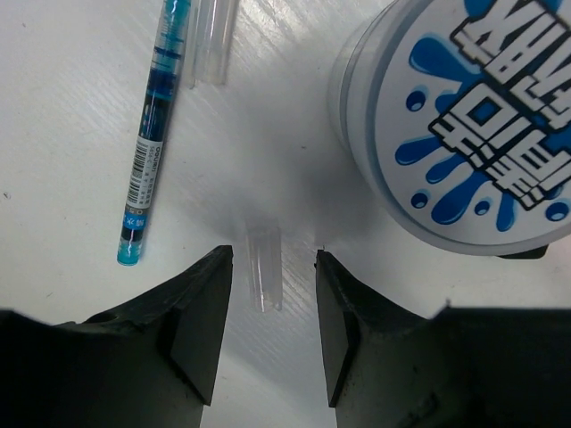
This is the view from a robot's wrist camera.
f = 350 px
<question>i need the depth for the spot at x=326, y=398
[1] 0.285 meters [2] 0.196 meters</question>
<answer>2</answer>
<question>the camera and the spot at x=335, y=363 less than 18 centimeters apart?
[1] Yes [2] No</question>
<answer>1</answer>
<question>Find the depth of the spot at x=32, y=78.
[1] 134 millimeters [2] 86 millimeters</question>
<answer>1</answer>
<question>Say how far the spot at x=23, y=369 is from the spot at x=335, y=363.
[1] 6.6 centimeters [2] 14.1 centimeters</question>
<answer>1</answer>
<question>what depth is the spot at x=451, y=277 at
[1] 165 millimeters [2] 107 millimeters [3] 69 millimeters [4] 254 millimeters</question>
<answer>1</answer>
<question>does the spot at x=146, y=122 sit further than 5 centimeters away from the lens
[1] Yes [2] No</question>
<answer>1</answer>
